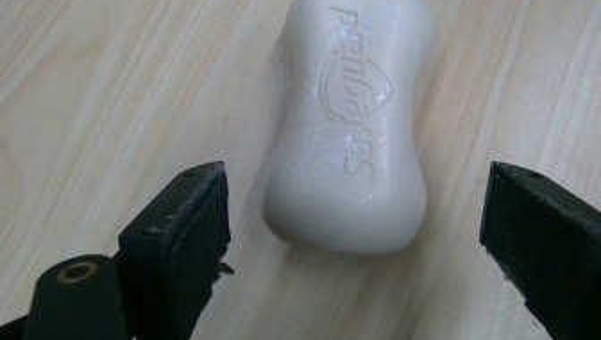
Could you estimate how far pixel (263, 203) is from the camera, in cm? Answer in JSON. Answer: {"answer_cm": 12.1}
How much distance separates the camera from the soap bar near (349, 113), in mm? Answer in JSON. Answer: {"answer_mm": 114}
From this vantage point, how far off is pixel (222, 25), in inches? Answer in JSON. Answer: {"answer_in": 6.4}
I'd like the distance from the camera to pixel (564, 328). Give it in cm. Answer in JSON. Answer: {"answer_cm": 7.0}
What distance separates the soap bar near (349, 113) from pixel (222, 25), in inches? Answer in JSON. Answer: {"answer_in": 3.2}
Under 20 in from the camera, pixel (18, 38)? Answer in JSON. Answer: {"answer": true}
